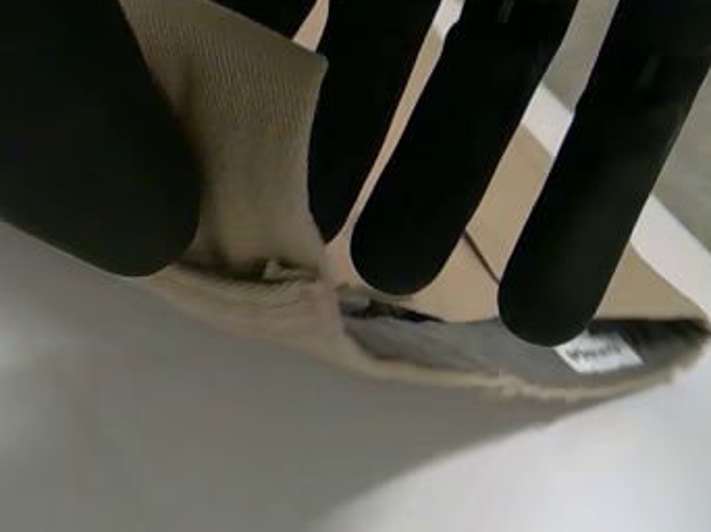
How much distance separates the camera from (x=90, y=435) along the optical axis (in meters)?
0.182

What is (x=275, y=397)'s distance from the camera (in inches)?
9.03

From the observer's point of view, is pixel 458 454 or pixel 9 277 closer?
pixel 9 277

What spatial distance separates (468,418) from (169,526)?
5.11 inches

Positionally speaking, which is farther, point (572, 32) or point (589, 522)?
point (572, 32)

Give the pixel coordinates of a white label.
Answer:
(597,356)

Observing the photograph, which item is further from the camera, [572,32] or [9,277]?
[572,32]

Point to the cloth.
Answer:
(238, 115)

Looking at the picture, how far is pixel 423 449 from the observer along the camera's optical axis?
253mm

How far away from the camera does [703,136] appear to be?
62.0 centimetres

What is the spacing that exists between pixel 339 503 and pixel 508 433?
0.093m

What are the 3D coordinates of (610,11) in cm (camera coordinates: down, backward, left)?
(-18.9, -63.8, -18.9)

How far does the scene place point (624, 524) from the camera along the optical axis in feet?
0.955

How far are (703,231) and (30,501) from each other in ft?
1.887

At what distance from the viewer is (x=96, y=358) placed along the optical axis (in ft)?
0.655

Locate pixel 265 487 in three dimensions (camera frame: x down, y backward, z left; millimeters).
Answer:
(56, -204, 23)

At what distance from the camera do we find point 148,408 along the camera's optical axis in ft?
0.651

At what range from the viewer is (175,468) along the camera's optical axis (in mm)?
191

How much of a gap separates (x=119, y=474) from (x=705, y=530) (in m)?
0.244
